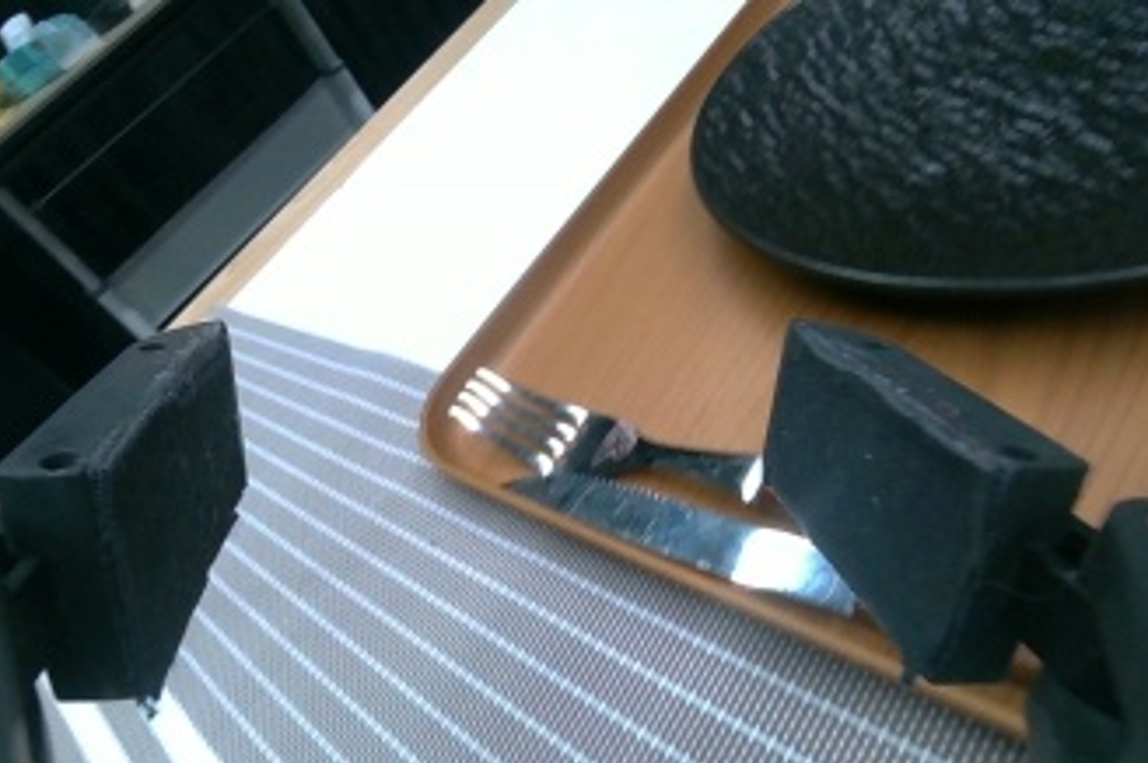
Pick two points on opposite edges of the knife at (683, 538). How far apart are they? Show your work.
Real span ≈ 1.5 cm
Edge pixels: (678, 559), (694, 505)
Apparent span = √((694 - 678)² + (559 - 505)²) = 56 px
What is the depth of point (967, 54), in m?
0.243
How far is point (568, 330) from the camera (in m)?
0.269
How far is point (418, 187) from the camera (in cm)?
41.9
